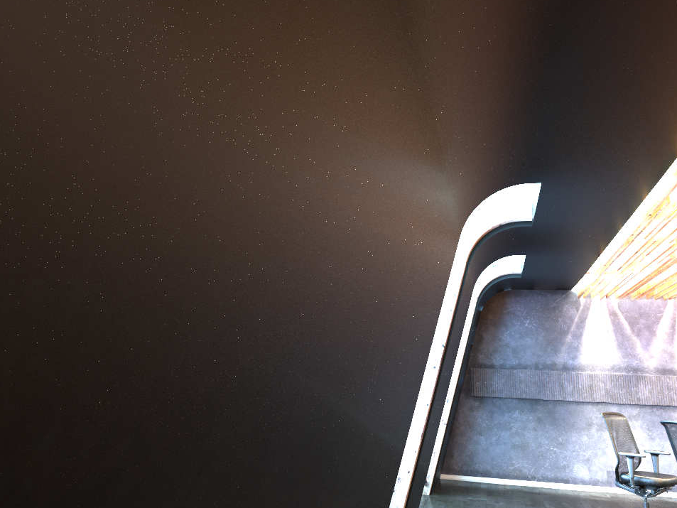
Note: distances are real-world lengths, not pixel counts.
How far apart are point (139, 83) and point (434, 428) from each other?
6716mm

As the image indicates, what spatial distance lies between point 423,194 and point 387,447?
5.63ft

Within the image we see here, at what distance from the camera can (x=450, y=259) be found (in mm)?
4795

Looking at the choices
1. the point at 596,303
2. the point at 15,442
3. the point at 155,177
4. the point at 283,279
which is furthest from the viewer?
the point at 596,303

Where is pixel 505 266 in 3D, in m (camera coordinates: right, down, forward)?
(2.52, 0.18, 9.51)

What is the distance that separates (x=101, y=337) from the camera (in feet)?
3.04

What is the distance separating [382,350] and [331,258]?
126 centimetres

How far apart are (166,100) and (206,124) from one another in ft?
0.41

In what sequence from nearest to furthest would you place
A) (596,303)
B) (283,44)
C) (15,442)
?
(15,442)
(283,44)
(596,303)

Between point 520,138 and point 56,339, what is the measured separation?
3669 millimetres

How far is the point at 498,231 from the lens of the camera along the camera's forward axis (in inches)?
254

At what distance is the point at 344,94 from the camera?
1607mm

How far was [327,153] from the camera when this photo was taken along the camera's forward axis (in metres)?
1.60

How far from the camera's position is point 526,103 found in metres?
3.51

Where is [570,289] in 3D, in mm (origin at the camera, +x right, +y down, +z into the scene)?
(3917, 588, 10696)

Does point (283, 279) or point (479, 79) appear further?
point (479, 79)

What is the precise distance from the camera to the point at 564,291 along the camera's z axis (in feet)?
35.5

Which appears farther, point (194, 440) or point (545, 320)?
point (545, 320)

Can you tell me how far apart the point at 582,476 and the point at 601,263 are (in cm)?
417

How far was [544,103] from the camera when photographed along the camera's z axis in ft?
11.6

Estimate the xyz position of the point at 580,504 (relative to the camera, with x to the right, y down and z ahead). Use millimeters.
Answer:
(3270, 3351, 8977)

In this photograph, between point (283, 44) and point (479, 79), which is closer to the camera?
point (283, 44)

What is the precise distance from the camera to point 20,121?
2.19 ft
